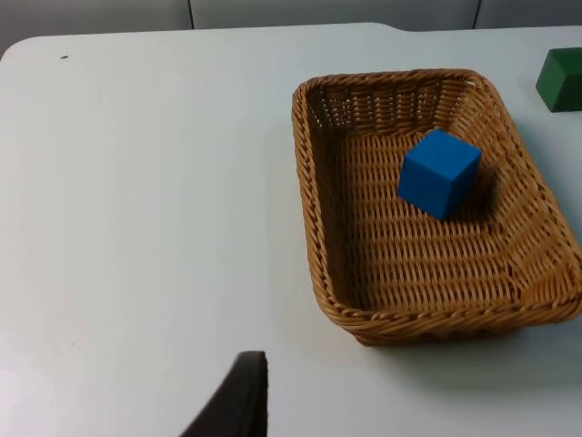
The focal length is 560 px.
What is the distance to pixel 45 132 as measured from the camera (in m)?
0.628

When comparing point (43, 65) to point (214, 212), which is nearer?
point (214, 212)

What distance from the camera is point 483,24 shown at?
0.825 metres

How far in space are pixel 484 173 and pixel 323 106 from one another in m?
0.175

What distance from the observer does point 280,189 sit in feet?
1.844

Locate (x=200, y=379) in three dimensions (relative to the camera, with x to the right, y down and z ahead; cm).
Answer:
(-7.2, 11.5, 43.0)

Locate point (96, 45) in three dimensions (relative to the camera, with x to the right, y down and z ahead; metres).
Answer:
(-0.262, -0.242, 0.746)

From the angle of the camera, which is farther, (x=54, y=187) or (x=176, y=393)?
(x=54, y=187)

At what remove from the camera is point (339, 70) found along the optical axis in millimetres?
698

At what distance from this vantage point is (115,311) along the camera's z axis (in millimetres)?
471

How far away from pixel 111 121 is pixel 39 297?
24.0 cm

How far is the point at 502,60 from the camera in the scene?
70.5 cm

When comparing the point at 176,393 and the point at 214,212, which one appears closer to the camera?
the point at 176,393

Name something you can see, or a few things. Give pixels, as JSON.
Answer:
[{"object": "basket", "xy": [363, 309]}]

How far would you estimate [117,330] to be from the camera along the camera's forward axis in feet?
1.506

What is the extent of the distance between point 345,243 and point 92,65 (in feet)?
1.416

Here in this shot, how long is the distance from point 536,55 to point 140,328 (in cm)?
58.4

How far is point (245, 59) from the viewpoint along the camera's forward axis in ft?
2.356
